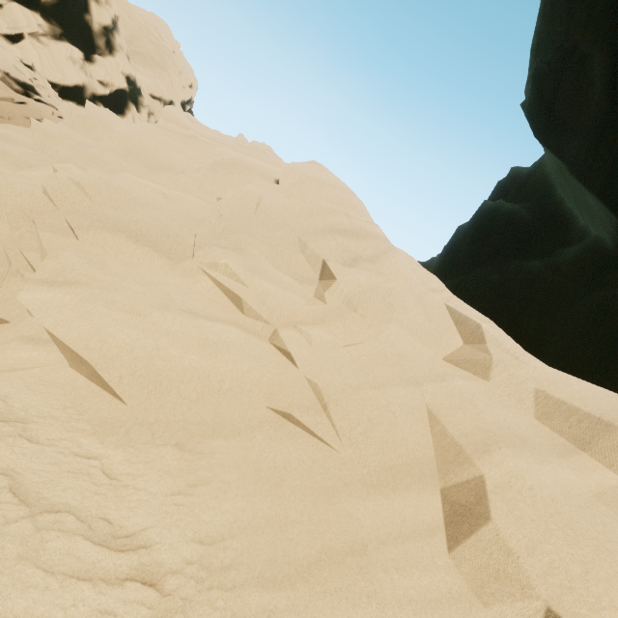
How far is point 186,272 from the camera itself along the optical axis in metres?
3.92

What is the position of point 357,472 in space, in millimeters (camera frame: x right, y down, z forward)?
(439, 1474, 2783)

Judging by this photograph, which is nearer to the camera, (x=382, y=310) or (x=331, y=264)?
(x=382, y=310)

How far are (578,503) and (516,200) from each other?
1569 centimetres

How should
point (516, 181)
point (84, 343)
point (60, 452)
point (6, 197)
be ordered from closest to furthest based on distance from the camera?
point (60, 452) → point (84, 343) → point (6, 197) → point (516, 181)

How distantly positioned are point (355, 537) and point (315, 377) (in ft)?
4.65

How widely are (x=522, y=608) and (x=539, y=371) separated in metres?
2.35

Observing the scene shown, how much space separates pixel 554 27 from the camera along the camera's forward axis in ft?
28.1

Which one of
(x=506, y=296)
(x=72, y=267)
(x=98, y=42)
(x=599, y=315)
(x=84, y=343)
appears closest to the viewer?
(x=84, y=343)

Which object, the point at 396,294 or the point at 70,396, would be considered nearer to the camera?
the point at 70,396

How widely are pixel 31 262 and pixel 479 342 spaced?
17.8ft

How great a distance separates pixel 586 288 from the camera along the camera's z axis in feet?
28.6

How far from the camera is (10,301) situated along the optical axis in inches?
140

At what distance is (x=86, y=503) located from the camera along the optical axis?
2.04 m

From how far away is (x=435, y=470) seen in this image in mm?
2875

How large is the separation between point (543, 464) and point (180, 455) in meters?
3.09

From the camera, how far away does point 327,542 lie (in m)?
2.30

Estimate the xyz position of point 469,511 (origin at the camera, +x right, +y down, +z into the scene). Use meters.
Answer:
(1.28, 1.61, 2.46)

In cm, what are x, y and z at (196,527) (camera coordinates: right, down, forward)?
(-79, 154, 217)

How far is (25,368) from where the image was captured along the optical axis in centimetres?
282

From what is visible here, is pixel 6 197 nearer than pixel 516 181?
Yes

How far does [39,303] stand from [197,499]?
2.21 metres

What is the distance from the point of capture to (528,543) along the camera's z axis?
2119mm
